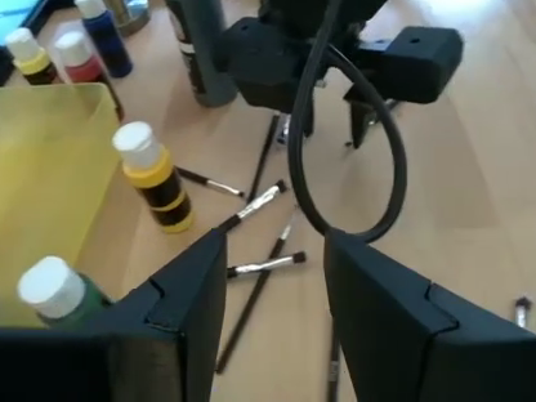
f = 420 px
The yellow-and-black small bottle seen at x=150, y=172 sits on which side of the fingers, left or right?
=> left
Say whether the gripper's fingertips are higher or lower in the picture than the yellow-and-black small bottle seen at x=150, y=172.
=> lower
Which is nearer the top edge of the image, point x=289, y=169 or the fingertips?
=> point x=289, y=169
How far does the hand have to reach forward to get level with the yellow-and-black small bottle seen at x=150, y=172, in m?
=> 0.176 meters
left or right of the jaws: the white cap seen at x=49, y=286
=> left
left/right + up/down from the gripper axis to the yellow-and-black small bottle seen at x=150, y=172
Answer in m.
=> left 0.070 meters / down 0.042 meters
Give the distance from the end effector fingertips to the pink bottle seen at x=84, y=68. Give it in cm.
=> 34.7 centimeters
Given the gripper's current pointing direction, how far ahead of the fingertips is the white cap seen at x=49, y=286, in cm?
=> 8.5 centimeters
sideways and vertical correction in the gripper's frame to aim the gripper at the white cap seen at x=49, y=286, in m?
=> left 0.107 meters / down 0.073 meters
